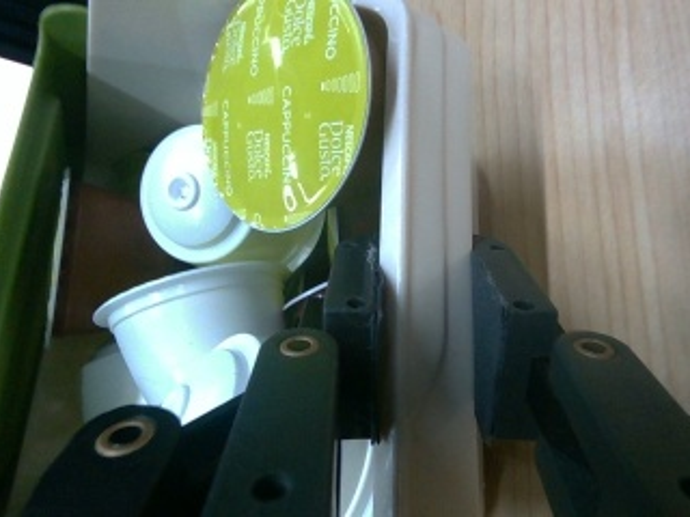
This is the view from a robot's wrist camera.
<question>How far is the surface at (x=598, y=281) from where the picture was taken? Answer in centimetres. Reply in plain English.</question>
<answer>I'd estimate 11.3 cm.</answer>
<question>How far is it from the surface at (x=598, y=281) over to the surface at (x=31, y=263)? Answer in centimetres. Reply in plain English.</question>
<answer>roughly 15.0 cm</answer>
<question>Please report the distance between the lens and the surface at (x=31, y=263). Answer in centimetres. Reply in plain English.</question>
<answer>The depth is 13.1 cm.</answer>
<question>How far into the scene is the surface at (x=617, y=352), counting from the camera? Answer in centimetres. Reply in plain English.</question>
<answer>Roughly 6.6 cm.</answer>
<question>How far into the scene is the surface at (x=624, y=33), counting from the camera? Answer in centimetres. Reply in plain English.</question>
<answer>Around 11.7 cm.</answer>
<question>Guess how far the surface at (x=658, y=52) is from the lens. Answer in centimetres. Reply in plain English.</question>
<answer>It's about 10.8 cm away.</answer>
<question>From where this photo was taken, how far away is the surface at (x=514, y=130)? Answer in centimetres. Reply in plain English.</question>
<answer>I'd say 14.8 cm.</answer>
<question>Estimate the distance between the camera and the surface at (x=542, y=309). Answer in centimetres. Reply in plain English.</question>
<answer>The camera is 7.1 cm from the surface at (x=542, y=309).</answer>
